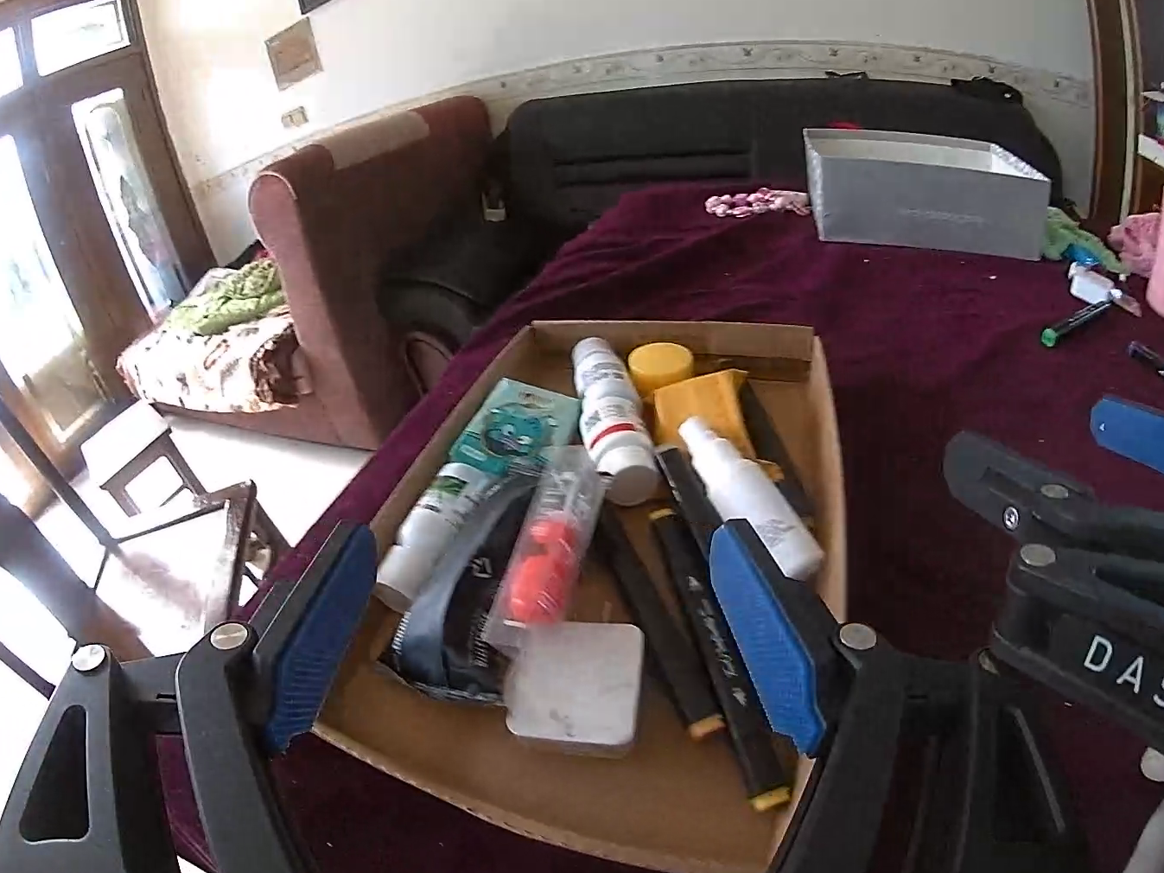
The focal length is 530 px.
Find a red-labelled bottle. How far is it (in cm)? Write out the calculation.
Position in the image: (610, 420)
Edges: (580, 430), (642, 414)
Size in pixels = √((642 − 580)² + (430 − 414)²) = 64 px
Actual size ≈ 3.4 cm
Depth = focal length × actual size ÷ size in pixels = 530 × 3.4 ÷ 64 = 28.2 cm
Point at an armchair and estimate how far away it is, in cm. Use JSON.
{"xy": [364, 221], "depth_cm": 129.9}
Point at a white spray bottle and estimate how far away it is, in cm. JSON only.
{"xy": [744, 489], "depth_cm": 21.6}
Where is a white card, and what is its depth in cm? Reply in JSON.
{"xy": [580, 679], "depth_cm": 16.9}
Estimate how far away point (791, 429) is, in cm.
28.7
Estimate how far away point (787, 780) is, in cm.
13.0
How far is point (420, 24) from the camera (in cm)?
162.2
